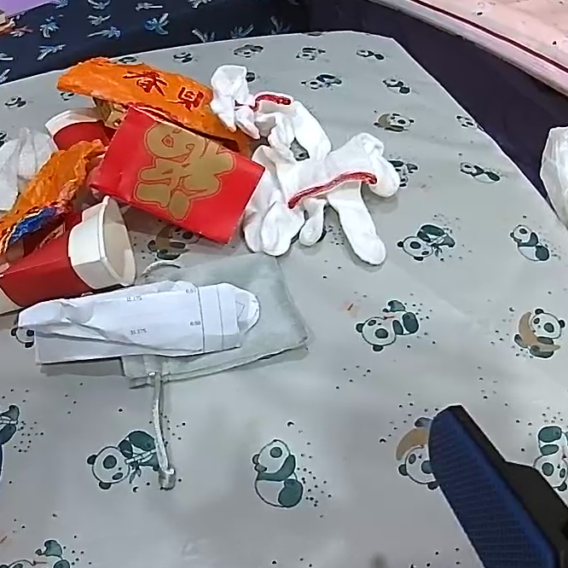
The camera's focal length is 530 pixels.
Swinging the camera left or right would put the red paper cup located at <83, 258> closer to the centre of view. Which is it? left
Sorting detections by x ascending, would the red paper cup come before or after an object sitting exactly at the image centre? before
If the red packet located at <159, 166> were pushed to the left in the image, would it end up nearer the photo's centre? no
